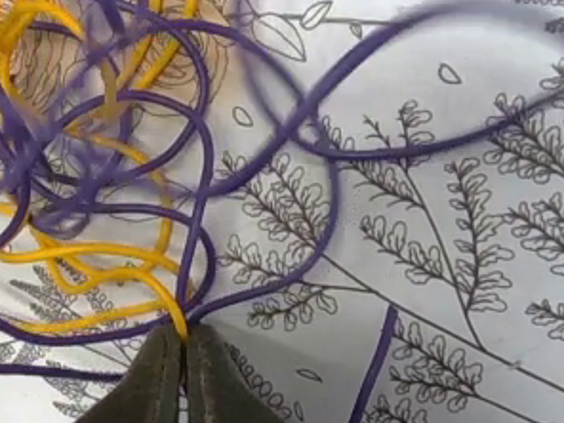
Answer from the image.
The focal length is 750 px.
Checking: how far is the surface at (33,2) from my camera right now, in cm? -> It's 14.7 cm away.
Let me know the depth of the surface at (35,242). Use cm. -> About 16.2 cm from the camera.
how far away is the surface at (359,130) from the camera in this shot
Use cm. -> That's 13.5 cm.
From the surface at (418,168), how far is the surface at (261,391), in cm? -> About 5.3 cm apart.
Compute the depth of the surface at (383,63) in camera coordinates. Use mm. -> Its depth is about 132 mm.
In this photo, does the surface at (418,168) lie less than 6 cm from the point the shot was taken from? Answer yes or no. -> no
